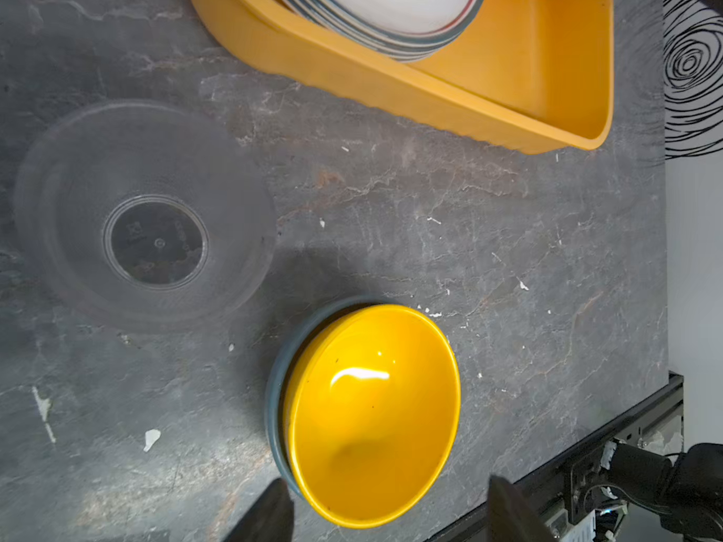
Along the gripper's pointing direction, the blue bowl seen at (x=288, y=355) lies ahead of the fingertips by 87mm.
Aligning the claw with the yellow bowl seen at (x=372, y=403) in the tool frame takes 10mm left and 85mm down.
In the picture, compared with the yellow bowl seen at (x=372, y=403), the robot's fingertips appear lower.
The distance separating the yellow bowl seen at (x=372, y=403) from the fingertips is 150mm.
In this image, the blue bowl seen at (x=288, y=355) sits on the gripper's left.
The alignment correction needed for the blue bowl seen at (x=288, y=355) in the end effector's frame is 51mm left and 20mm down.
